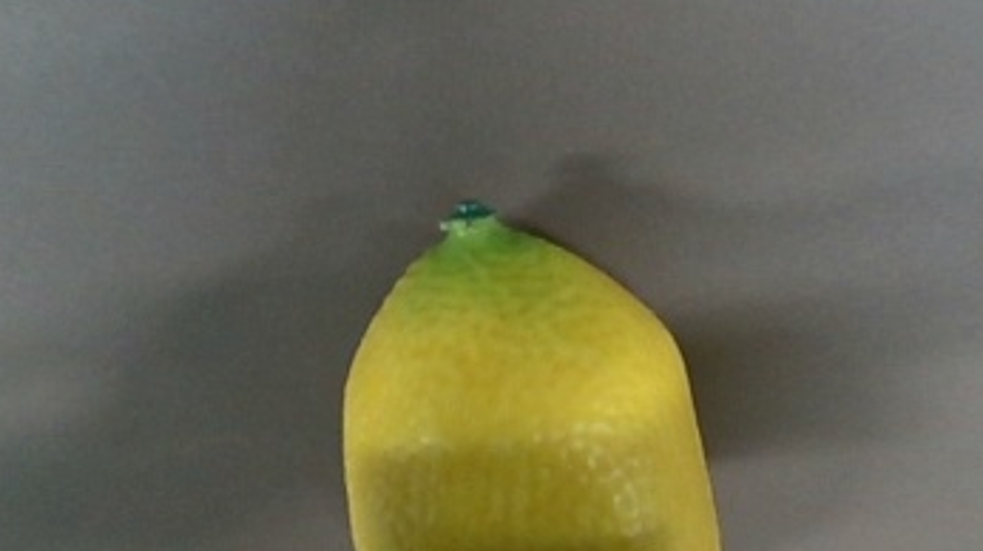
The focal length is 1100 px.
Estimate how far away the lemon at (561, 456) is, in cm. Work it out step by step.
Actual size ≈ 5.8 cm
Endpoints: (351, 501), (695, 428)
Apparent size = √((695 - 351)² + (501 - 428)²) = 352 px
Distance = focal length × actual size / apparent size = 1100 × 5.8 / 352 = 18.1 cm
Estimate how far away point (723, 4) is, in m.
0.186
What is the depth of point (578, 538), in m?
0.166
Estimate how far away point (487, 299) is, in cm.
18.0
